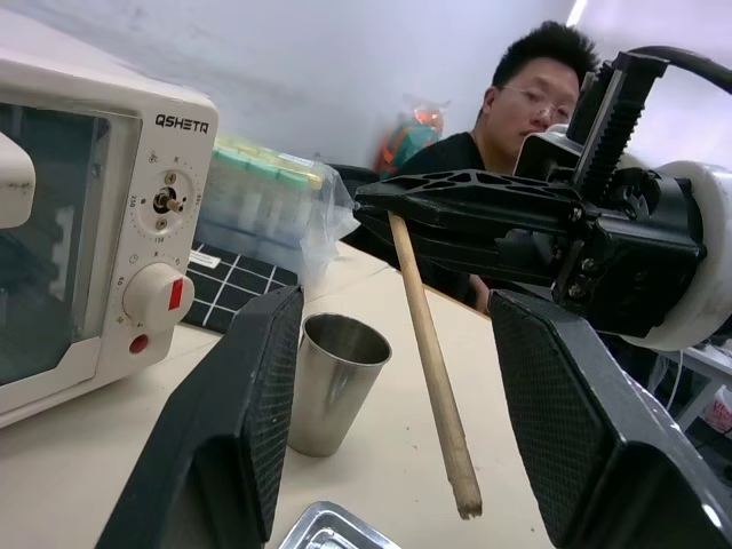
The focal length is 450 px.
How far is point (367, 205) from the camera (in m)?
0.155
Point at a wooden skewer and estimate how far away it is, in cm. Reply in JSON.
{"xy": [429, 356], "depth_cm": 9.9}
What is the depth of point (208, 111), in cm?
23.8
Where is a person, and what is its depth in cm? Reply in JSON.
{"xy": [538, 103], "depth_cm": 86.9}
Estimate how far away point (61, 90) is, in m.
0.170
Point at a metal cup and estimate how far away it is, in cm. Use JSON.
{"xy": [332, 382], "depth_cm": 28.5}
